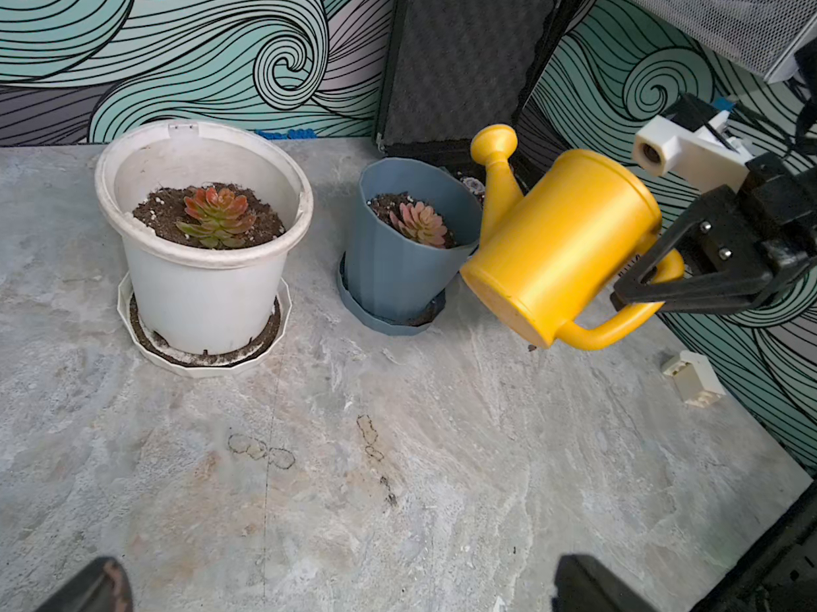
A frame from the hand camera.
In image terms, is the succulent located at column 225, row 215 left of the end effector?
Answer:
Yes.
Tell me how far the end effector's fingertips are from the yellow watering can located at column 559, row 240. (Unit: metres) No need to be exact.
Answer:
Around 0.30 m.
